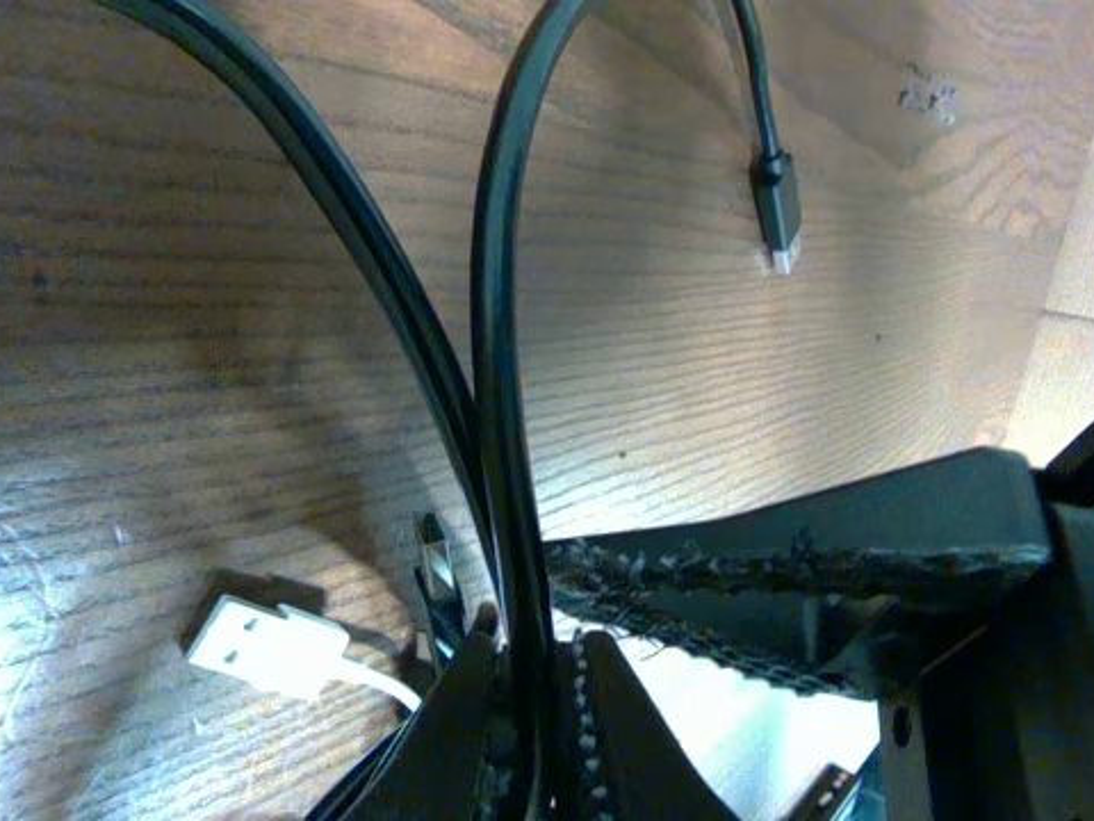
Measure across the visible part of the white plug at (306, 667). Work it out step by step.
Real size ~ 1.6 cm
Opposite edges: (296, 695), (325, 619)
Apparent size = sqrt((325 - 296)**2 + (695 - 619)**2) = 81 px
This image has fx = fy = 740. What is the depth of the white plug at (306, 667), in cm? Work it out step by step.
Depth = focal length * real size / apparent size = 740 * 1.6 / 81 = 14.6 cm
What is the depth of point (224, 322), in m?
0.113
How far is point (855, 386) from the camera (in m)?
0.354
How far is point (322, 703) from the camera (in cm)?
14.9
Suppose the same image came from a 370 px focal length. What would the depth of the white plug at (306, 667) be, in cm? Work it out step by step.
Depth = focal length * real size / apparent size = 370 * 1.6 / 81 = 7.3 cm
